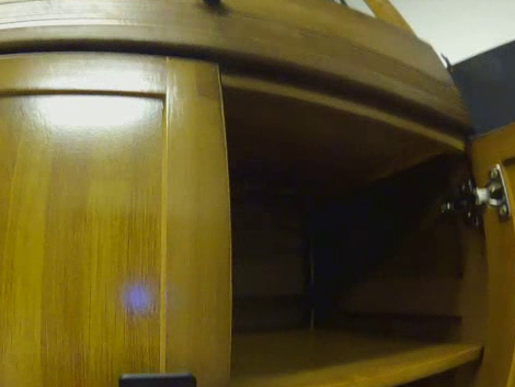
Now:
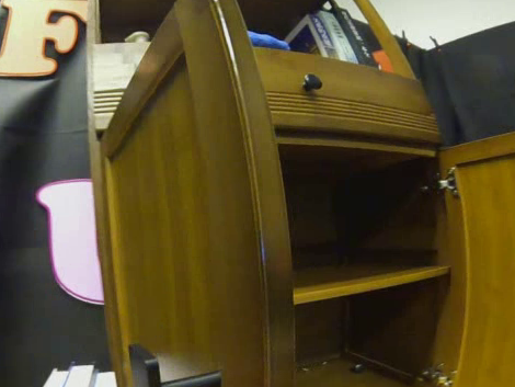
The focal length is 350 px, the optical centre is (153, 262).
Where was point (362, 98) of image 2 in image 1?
[328, 25]
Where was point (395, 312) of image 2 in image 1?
out of view
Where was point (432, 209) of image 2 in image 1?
[458, 246]
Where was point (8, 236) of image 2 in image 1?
out of view
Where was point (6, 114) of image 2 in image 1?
out of view
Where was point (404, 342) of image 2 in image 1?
out of view
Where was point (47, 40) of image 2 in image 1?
out of view
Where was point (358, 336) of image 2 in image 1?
out of view
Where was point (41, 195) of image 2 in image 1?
out of view
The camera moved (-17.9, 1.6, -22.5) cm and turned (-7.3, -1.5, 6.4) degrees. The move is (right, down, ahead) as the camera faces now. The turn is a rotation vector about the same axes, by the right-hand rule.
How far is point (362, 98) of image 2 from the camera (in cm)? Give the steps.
Same point in image 1: (328, 25)
Lens distortion: too large to triangulate
Estimated depth: about 38.2 cm
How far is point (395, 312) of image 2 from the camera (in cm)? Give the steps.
Same point in image 1: out of view, so can't triangulate
Estimated depth: about 59.1 cm
